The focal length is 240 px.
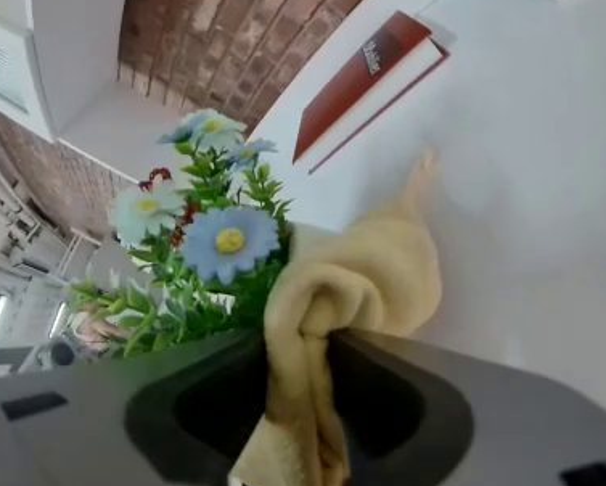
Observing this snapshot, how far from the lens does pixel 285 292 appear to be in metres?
0.100

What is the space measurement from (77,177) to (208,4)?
59.99 inches

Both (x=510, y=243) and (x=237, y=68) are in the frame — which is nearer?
(x=510, y=243)

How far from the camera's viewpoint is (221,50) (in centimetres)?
46.7

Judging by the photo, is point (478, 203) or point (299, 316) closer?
point (299, 316)

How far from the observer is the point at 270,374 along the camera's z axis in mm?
101

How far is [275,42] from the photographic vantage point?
437 millimetres

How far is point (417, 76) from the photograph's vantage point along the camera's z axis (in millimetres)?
224

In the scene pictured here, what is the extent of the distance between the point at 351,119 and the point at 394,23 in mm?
172

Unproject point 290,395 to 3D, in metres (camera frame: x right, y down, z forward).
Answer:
(-0.005, 0.068, 0.101)

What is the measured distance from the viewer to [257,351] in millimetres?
94

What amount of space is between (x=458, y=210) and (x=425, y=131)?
0.317ft

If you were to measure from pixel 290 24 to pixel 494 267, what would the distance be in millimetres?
568

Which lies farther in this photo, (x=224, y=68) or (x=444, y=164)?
(x=224, y=68)

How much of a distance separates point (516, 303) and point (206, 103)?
795mm

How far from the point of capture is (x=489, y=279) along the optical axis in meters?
0.124

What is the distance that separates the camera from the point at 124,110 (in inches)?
19.64

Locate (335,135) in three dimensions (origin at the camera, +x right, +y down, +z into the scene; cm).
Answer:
(4.5, -14.5, 30.9)

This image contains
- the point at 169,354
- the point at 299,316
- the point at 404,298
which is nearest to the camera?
the point at 169,354

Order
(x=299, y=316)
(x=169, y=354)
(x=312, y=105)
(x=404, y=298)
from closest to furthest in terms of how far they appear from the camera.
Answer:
(x=169, y=354), (x=299, y=316), (x=404, y=298), (x=312, y=105)

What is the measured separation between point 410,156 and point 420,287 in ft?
0.446

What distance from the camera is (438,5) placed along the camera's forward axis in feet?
0.783

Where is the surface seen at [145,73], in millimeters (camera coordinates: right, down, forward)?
(-473, -491, 537)
